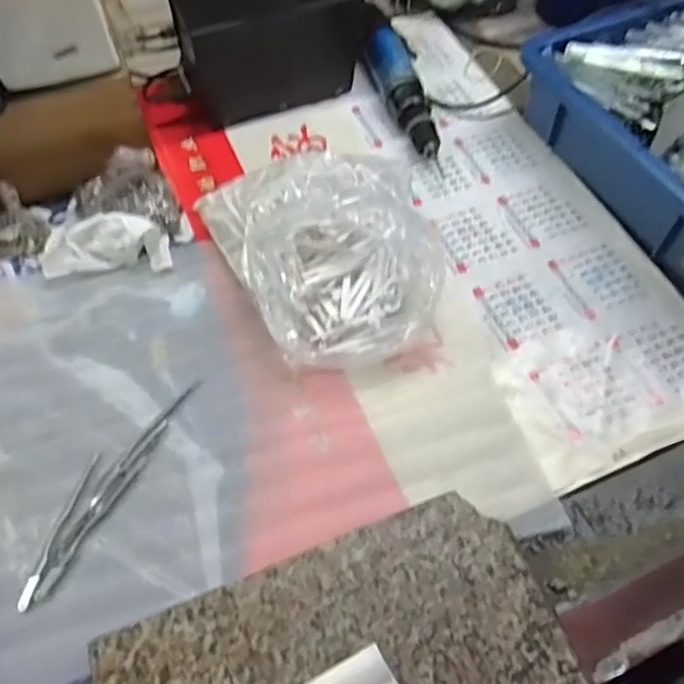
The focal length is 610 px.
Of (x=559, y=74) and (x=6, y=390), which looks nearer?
(x=6, y=390)

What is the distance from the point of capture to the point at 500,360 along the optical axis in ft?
1.524

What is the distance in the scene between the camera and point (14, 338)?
0.475m

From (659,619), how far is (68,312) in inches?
18.41

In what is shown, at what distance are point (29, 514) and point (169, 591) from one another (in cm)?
11.1

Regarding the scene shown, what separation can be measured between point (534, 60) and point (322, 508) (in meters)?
0.436

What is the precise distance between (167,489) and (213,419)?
57 mm

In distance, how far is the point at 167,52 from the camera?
664mm

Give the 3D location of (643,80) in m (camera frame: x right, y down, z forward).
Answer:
(0.255, -0.221, 0.519)

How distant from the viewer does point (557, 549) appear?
392 millimetres

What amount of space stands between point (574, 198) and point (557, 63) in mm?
122

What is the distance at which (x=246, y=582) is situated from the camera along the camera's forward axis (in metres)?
0.353

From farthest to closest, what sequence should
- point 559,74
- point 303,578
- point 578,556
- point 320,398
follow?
point 559,74 > point 320,398 > point 578,556 > point 303,578

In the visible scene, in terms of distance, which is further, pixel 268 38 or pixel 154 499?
pixel 268 38

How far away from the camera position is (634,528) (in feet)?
1.308

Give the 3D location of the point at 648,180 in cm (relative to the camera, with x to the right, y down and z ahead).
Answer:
(23.6, -12.4, 47.2)

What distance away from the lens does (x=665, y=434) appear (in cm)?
42.7

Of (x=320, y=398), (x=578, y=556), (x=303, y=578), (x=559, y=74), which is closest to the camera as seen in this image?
(x=303, y=578)

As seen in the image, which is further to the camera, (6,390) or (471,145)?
(471,145)

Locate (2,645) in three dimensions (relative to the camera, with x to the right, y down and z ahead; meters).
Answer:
(-0.200, 0.179, 0.361)

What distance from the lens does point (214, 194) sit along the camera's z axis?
517 mm

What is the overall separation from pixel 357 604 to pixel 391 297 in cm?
21.7

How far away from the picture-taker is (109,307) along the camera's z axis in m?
0.495
